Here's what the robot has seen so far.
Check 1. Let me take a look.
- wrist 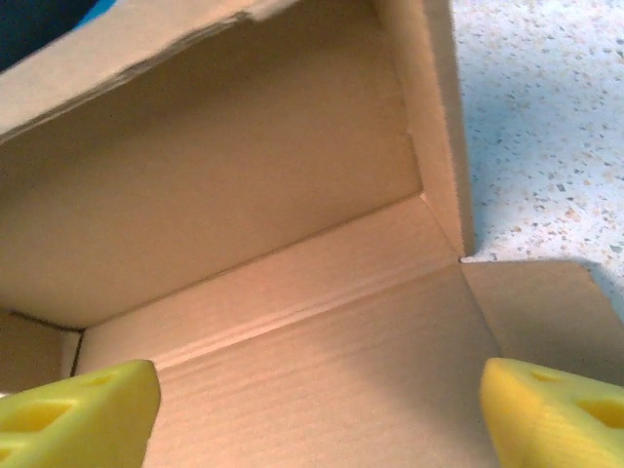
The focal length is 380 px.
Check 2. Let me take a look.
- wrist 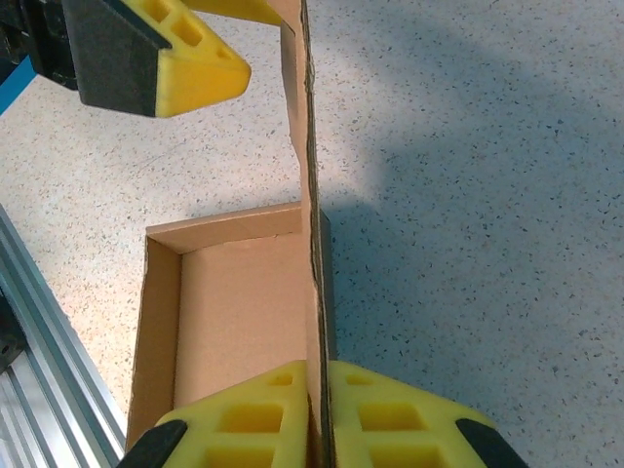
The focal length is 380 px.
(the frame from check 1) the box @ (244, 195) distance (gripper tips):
123 millimetres.
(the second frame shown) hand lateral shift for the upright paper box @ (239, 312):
69 millimetres left.
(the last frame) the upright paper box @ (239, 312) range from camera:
344 millimetres.
